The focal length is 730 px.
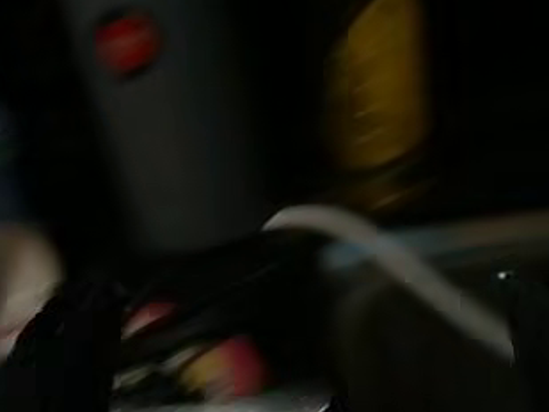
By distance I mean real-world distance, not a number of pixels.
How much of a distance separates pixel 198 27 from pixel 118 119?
86 mm

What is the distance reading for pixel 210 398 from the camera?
0.336 metres

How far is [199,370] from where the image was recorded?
0.362 metres

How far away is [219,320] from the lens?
1.315 feet

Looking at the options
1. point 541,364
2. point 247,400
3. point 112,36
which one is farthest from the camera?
point 112,36

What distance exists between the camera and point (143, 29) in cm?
46.5

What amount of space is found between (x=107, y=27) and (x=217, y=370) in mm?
240

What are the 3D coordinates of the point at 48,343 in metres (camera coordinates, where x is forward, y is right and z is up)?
(0.083, -0.026, -0.016)

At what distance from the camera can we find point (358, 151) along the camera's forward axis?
1.887 ft

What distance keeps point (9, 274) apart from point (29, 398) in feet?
1.385

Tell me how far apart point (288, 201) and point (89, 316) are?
0.491m

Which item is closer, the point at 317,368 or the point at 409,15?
the point at 317,368

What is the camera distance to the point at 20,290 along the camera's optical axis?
471mm

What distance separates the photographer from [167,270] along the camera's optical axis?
0.514m

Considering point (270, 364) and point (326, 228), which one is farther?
point (326, 228)

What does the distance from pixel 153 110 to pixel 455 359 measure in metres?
0.280

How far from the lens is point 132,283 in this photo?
504mm

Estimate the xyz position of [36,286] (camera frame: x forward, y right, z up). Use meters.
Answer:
(0.471, -0.157, -0.053)

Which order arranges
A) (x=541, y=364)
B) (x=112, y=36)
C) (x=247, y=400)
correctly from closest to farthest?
(x=541, y=364)
(x=247, y=400)
(x=112, y=36)

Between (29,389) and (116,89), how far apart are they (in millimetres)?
431

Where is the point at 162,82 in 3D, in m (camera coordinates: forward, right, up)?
(0.480, -0.075, 0.083)

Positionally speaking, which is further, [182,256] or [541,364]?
[182,256]

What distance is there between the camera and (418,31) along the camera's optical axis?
0.541m
